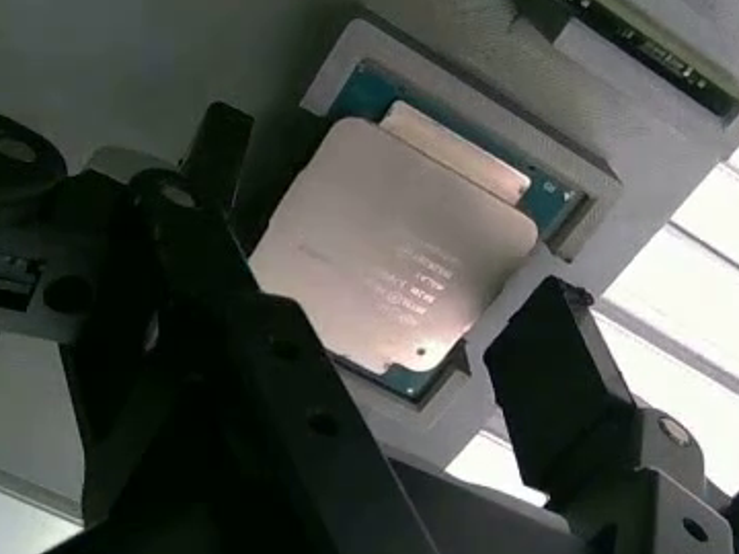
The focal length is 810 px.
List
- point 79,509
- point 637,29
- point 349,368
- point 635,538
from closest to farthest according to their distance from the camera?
point 635,538
point 637,29
point 349,368
point 79,509

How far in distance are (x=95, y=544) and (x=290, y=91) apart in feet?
0.326

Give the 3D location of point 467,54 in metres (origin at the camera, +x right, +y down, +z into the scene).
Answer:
(0.017, -0.040, 0.144)

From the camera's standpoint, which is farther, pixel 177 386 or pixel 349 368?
pixel 349 368

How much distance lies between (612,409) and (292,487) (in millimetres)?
67

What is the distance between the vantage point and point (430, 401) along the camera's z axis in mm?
166

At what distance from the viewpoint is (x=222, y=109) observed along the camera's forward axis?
0.138m

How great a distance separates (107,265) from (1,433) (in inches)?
4.00

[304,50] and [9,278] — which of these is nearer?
[9,278]

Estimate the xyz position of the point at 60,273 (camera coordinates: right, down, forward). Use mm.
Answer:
(-39, 0, 100)

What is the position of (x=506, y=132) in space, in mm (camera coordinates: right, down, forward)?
(23, -25, 141)

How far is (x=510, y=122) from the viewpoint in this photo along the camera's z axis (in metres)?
0.140

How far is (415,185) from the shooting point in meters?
0.141

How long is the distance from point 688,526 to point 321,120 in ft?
0.280

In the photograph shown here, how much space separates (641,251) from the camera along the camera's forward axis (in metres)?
0.165

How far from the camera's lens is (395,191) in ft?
0.462

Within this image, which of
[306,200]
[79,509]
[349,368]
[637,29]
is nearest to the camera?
[637,29]

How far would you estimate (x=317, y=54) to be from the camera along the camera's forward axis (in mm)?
144

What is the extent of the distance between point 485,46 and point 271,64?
3.8 cm

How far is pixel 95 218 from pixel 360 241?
54 mm

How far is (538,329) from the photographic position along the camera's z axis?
0.144 m

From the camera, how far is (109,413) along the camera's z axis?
0.099m

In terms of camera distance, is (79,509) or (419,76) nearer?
(419,76)
